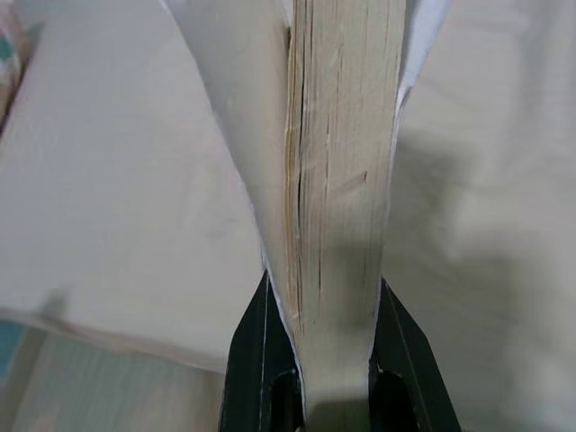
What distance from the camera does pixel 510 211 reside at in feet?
0.78

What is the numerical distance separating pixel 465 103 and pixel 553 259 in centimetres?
12.7

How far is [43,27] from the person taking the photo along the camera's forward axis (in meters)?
0.81

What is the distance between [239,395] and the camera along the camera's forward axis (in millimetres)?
63

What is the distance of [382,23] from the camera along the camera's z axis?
2.52 inches

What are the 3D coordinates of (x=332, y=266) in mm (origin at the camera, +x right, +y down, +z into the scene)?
(8, 11, 67)

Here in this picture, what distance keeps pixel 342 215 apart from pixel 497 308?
0.21 m

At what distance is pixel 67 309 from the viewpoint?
476 mm

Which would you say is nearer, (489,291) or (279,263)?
(279,263)

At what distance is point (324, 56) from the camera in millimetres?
65

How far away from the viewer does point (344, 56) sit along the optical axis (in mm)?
65

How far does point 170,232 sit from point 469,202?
0.29 metres

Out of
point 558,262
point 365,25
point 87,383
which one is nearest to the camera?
point 365,25

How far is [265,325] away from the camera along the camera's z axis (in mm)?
74

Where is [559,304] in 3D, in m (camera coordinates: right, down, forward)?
(0.156, 0.055, 0.210)

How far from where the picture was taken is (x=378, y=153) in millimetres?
67

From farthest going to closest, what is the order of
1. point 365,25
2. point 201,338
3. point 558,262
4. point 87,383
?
point 87,383, point 201,338, point 558,262, point 365,25

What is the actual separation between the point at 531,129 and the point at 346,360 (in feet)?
0.83

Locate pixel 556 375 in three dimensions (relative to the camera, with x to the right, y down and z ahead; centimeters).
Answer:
(14.7, 9.2, 20.1)

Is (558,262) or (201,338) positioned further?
(201,338)

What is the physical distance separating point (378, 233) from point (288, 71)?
3.4cm

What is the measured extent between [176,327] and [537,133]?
1.137 ft

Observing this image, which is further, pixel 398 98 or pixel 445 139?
pixel 445 139
